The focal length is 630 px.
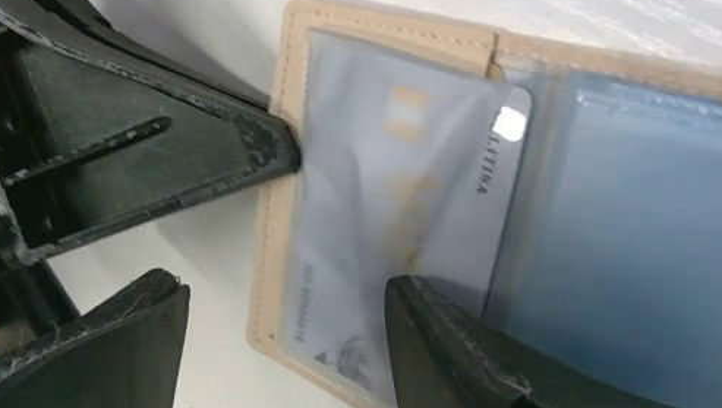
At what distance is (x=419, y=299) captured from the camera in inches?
4.89

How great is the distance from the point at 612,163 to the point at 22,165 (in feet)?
0.50

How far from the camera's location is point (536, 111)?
13.2cm

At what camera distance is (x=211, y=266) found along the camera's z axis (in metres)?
0.22

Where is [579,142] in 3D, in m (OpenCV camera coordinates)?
(0.042, -0.012, 0.127)

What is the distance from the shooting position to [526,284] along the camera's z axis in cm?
14.0

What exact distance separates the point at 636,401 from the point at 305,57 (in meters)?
0.12

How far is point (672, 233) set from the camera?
0.391ft

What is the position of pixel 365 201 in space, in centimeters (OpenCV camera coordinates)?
(0.1, -0.1, 16.6)

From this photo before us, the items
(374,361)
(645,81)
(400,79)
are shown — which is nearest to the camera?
(645,81)

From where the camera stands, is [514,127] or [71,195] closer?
[514,127]

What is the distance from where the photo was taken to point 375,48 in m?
0.15

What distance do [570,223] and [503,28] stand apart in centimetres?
4.2

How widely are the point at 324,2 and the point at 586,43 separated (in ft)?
0.23

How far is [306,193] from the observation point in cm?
17.9

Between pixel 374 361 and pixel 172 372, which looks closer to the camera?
pixel 172 372

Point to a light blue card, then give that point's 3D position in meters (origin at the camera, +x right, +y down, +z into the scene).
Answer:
(397, 190), at (0.009, -0.003, 0.159)

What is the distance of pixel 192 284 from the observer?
23.2cm
